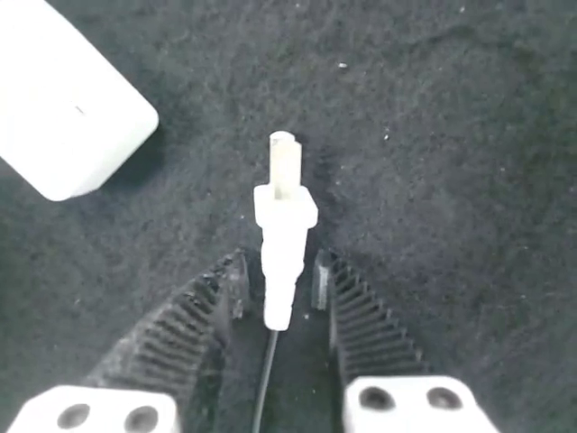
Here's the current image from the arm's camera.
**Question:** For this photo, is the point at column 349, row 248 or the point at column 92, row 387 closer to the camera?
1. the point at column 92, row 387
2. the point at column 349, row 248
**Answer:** 1

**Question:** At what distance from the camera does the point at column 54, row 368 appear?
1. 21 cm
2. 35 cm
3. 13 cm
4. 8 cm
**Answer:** 3

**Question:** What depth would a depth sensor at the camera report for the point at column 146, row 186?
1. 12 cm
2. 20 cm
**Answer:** 1

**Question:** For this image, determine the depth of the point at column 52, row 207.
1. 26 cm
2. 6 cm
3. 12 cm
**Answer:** 3

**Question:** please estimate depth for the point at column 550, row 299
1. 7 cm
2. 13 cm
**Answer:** 2

